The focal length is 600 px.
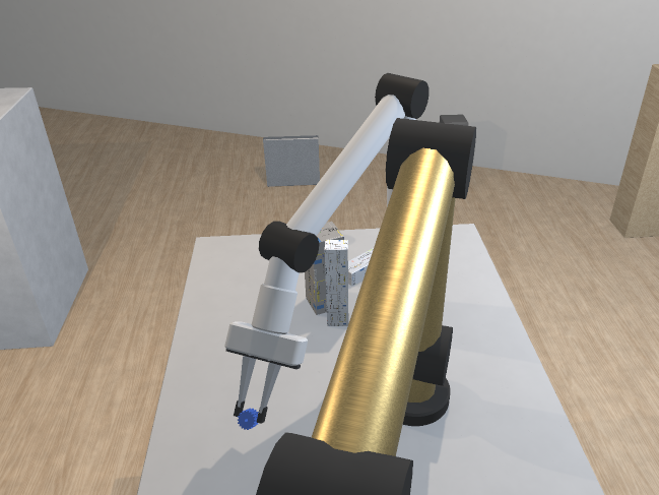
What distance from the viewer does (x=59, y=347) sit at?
2.676 metres

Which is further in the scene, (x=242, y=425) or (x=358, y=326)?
(x=242, y=425)

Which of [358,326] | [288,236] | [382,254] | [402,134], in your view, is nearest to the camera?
[358,326]

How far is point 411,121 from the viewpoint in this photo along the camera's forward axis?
884mm

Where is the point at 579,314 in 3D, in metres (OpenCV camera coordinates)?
(1.165, 0.313, 2.738)

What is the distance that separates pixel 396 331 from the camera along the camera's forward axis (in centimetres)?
62.8

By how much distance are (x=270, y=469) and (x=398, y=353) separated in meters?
0.174

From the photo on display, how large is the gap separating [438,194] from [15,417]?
2173 millimetres

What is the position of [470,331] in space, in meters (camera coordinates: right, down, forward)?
(0.319, 0.191, 1.345)

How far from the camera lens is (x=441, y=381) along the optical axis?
1069mm

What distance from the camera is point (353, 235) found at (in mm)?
1689

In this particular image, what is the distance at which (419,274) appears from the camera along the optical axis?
690 millimetres

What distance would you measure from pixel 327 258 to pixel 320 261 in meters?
0.063

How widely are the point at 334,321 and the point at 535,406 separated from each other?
0.467 metres

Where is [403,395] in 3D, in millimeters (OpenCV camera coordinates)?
(74, 147, 596)

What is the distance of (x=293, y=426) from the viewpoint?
1.146 metres

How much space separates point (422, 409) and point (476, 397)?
0.133m

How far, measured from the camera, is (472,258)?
158.1cm

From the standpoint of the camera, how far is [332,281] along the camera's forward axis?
130.3 cm

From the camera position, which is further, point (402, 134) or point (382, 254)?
point (402, 134)

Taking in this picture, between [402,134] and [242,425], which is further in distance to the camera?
[242,425]

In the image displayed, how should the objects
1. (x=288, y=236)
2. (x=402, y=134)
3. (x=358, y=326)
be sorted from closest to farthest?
(x=358, y=326), (x=402, y=134), (x=288, y=236)

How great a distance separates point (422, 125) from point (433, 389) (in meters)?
0.527
